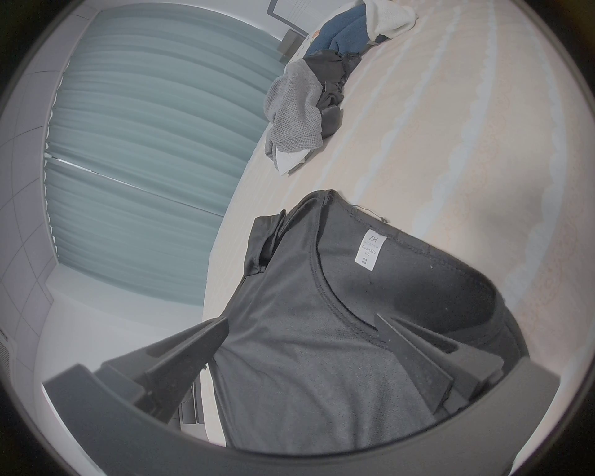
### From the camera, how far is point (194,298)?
In camera coordinates, point (194,298) has a depth of 2059 mm.

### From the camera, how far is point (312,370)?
In camera coordinates, point (312,370) has a depth of 133 mm.

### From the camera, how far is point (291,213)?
In camera coordinates, point (291,213) has a depth of 240 mm.

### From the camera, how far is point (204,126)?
In camera coordinates, point (204,126) has a depth of 1038 mm.

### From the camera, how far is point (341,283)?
In camera coordinates, point (341,283) has a depth of 144 mm.

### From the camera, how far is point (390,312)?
In camera coordinates, point (390,312) has a depth of 100 mm.

